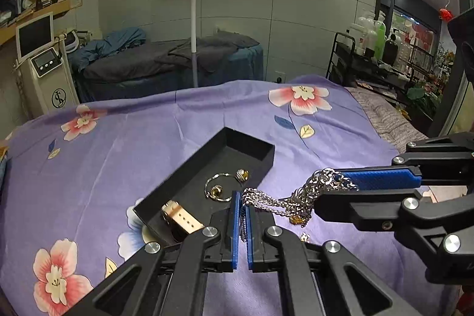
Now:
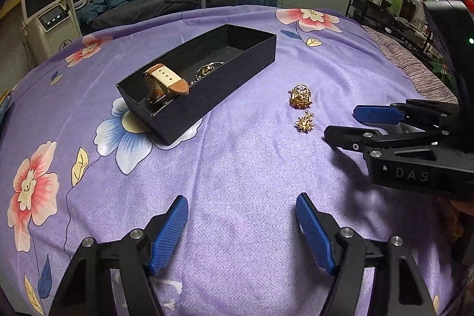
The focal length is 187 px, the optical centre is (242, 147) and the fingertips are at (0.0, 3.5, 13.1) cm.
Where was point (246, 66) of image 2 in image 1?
[249, 182]
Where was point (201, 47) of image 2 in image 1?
[203, 156]
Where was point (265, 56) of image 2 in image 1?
[265, 169]
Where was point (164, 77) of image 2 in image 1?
[185, 224]
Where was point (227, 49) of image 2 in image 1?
[226, 150]
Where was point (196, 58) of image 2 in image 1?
[199, 166]
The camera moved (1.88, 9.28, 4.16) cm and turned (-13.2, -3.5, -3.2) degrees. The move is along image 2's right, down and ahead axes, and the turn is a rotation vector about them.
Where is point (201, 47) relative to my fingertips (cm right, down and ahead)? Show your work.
Match in image 1: (203, 156)
Lens distortion: too large to triangulate
Estimated depth ≈ 24.3 cm
Right of the camera ≈ -6.0 cm
Down from the camera ≈ -14.8 cm
Offset = (right, down, depth) − fingertips = (-6.0, -14.8, 24.3) − (0.0, 3.5, 13.1) = (-6.0, -18.3, 11.2) cm
Between the fingers? no
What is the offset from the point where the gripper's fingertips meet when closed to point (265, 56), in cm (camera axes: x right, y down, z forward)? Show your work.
Match in image 1: (265, 169)
Lens distortion: too large to triangulate
Estimated depth ≈ 22.7 cm
Right of the camera ≈ 3.1 cm
Down from the camera ≈ -12.2 cm
Offset = (right, down, depth) − fingertips = (3.1, -12.2, 22.7) − (0.0, 3.5, 13.1) = (3.1, -15.7, 9.6) cm
Between the fingers? no
